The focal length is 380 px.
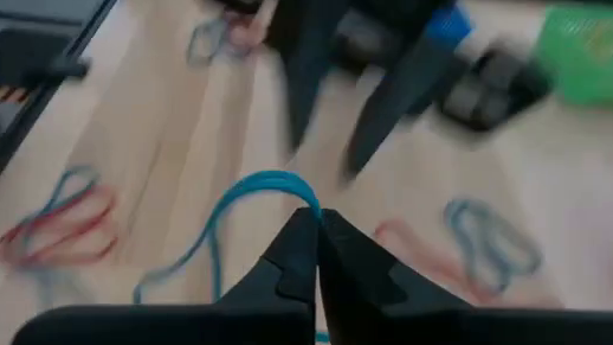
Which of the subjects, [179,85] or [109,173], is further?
[179,85]

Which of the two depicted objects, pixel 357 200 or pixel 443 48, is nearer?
pixel 443 48

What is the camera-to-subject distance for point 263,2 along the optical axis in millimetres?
203

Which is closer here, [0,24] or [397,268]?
[397,268]

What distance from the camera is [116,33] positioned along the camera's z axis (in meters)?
0.411

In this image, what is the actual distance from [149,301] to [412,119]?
7.69 inches

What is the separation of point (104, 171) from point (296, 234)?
264mm

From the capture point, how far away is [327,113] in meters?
0.372

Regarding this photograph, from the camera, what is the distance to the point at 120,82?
362 millimetres

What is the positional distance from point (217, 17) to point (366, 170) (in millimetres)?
274

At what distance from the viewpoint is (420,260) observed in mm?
287

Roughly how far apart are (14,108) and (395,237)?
0.346 meters

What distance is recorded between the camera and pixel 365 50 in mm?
198

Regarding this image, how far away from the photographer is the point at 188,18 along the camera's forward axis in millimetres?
446

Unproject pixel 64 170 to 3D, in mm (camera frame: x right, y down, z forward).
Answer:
(-193, -2, 293)

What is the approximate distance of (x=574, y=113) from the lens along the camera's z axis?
42.2 centimetres

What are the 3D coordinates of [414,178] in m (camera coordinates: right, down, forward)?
(0.092, 0.005, 0.336)
